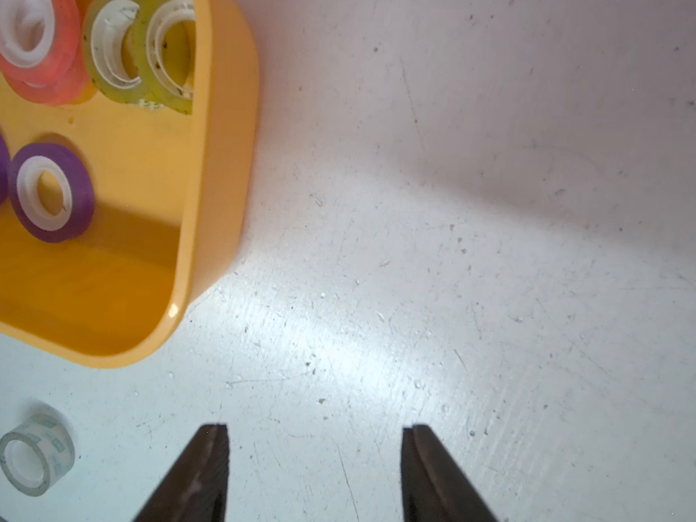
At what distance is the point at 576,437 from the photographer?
0.593 ft

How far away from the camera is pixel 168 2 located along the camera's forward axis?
13.8cm

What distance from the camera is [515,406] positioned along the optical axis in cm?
18.3

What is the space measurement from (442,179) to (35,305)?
0.640 ft

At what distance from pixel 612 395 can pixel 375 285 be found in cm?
11.0

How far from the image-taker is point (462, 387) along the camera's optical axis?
186mm

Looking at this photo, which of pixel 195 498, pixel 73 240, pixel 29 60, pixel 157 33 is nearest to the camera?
pixel 195 498

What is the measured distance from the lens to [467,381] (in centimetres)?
18.5

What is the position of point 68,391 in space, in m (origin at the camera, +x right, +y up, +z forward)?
(-0.189, -0.082, 0.246)

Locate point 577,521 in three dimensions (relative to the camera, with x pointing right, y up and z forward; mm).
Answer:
(107, -113, 190)

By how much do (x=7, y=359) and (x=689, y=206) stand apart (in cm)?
39.1

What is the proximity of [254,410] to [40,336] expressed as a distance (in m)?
0.11

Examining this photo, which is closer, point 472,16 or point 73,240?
point 472,16

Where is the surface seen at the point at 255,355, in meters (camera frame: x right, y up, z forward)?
(-0.052, -0.048, 0.207)

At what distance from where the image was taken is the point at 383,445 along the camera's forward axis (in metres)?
0.20

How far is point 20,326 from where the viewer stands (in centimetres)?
15.2

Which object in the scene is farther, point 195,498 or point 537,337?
point 537,337

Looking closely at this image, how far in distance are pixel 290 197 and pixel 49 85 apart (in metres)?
0.13

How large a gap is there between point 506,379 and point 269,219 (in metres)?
0.13

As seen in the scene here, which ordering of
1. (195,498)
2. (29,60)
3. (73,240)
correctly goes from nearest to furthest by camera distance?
(195,498) → (29,60) → (73,240)

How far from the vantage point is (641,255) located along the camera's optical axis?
15.8cm

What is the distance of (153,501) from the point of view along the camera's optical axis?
0.08 metres

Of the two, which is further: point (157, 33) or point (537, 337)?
point (537, 337)
